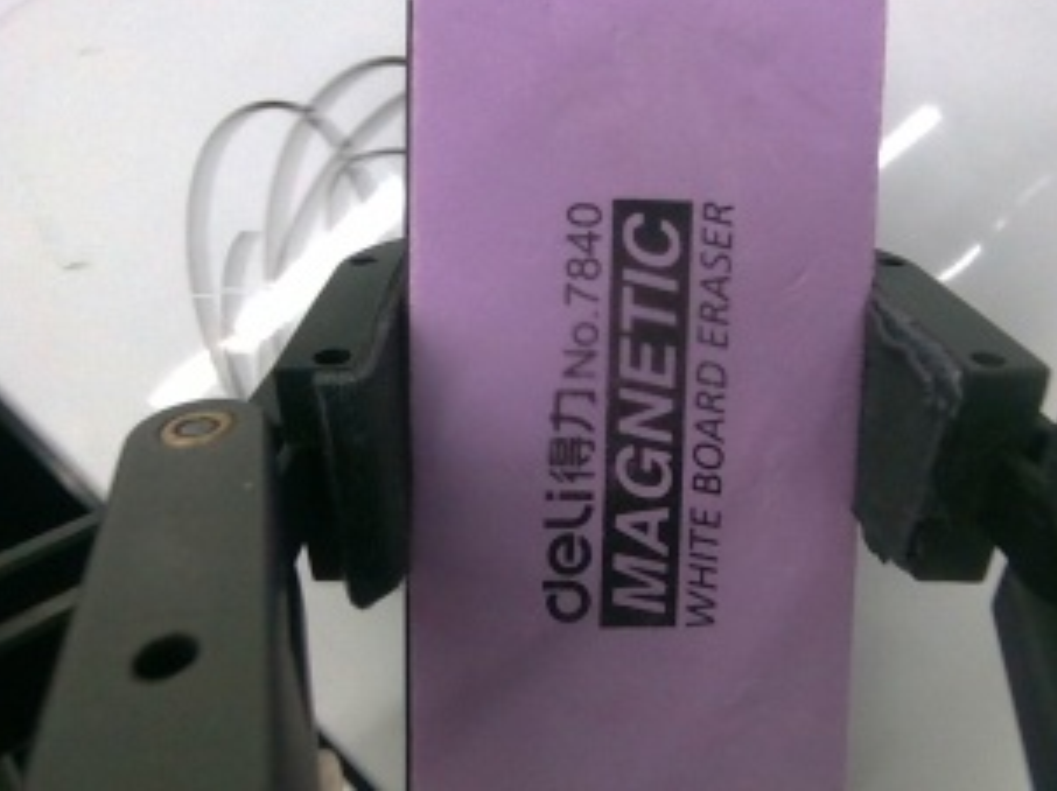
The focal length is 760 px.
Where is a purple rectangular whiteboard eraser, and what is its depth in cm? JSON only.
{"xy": [645, 85], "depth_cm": 8.6}
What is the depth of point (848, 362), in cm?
9.2
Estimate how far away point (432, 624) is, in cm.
9.4
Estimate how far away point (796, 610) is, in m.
0.096
